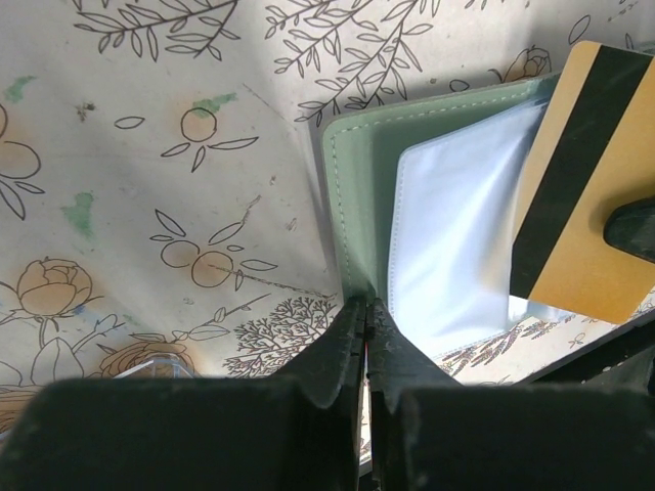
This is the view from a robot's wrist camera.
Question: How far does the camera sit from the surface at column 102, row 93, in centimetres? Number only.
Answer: 9.9

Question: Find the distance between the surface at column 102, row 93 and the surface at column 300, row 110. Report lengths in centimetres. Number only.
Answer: 4.3

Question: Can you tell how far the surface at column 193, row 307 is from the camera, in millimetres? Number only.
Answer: 135

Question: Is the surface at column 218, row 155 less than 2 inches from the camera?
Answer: No.

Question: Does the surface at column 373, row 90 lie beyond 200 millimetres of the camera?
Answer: No.

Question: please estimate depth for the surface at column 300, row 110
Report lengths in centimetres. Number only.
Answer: 11.2

